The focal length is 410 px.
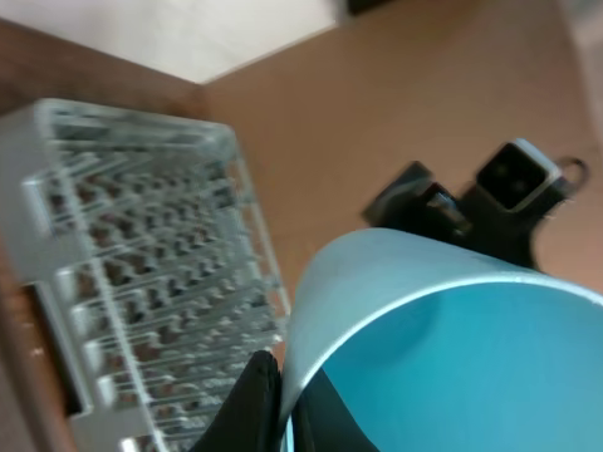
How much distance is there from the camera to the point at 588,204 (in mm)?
839

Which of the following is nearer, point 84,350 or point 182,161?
point 84,350

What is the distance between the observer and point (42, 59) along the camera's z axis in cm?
51.8

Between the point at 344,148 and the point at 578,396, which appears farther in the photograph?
the point at 344,148

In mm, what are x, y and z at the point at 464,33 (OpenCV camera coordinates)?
(328, -390, 840)

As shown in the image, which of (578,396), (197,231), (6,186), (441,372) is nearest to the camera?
(578,396)

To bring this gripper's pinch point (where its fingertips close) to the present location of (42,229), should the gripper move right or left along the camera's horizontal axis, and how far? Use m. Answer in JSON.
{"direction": "left", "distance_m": 0.250}

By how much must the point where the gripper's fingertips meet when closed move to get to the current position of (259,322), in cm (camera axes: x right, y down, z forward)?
(-8.0, 16.2, 73.3)

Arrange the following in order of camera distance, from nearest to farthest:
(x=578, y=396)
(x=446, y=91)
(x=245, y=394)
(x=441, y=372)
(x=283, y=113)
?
(x=245, y=394), (x=578, y=396), (x=441, y=372), (x=446, y=91), (x=283, y=113)

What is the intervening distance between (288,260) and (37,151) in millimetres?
686

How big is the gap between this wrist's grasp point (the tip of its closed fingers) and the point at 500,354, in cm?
6.8

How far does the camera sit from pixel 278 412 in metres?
0.073

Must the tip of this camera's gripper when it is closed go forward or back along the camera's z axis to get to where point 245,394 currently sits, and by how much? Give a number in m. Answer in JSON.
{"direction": "back", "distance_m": 0.025}

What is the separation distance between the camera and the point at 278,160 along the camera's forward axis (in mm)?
968

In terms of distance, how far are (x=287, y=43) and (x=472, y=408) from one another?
911 millimetres

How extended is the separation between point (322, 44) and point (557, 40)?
0.458 m

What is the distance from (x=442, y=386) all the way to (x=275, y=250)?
883 millimetres

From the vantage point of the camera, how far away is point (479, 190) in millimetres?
332

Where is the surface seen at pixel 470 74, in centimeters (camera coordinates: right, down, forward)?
(34.4, -30.9, 85.1)

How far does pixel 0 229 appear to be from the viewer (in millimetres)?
395

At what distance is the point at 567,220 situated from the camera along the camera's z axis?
85.4cm

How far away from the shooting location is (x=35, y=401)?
1.261 ft

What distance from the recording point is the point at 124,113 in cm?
50.3

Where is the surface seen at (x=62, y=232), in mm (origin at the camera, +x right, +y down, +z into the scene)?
(-234, 7, 385)

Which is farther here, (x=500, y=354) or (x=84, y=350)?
(x=84, y=350)

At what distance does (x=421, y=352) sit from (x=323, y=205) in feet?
2.736

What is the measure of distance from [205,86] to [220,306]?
21.75 inches
